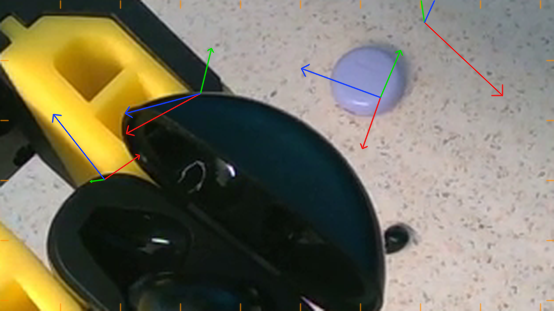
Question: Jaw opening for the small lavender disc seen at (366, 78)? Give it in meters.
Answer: 0.052m

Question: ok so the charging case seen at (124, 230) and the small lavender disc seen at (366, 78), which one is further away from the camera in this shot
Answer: The small lavender disc

